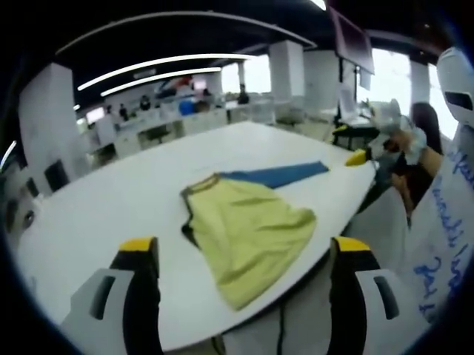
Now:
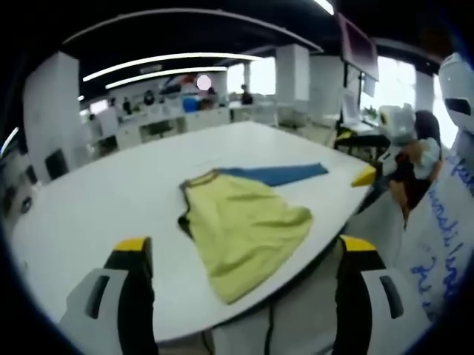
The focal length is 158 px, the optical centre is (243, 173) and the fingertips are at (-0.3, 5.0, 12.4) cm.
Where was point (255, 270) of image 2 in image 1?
[262, 275]
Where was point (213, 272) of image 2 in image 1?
[220, 280]
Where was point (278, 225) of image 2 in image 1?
[282, 228]
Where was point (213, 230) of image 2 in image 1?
[218, 237]
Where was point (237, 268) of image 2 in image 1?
[244, 274]
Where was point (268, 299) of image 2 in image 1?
[277, 302]
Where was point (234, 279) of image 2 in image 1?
[241, 285]
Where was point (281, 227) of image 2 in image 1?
[286, 230]
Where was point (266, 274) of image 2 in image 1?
[273, 278]
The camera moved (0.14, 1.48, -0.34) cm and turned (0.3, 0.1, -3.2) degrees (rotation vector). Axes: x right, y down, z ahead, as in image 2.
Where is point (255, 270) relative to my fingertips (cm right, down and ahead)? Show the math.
Same point in image 1: (262, 275)
Lens distortion: too large to triangulate
Depth by eye ≈ 26.4 cm
Right of the camera ≈ 2.3 cm
Down from the camera ≈ 18.8 cm
Offset = (right, down, depth) − fingertips = (2.3, 18.8, 26.4) − (-0.3, 5.0, 12.4) = (2.6, 13.8, 14.0) cm
Between the fingers? no
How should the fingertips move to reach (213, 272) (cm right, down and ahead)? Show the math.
Same point in image 1: (220, 280)
Lens distortion: too large to triangulate
Depth by eye ≈ 25.6 cm
Right of the camera ≈ -5.7 cm
Down from the camera ≈ 19.0 cm
Offset = (right, down, depth) − fingertips = (-5.7, 19.0, 25.6) − (-0.3, 5.0, 12.4) = (-5.4, 14.0, 13.2) cm
Between the fingers? no
